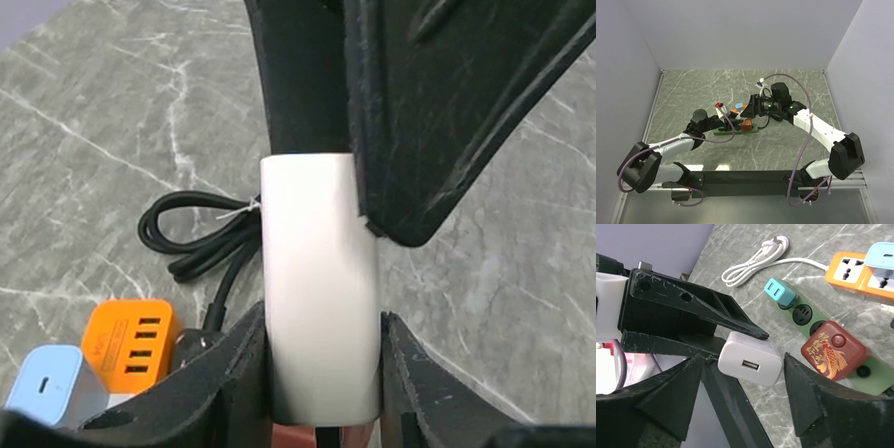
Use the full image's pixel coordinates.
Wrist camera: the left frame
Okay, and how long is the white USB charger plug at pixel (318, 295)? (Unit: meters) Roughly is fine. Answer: approx. 0.06 m
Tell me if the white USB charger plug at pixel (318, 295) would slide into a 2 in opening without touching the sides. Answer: yes
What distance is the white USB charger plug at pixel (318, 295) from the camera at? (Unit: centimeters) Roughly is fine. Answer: approx. 12 cm
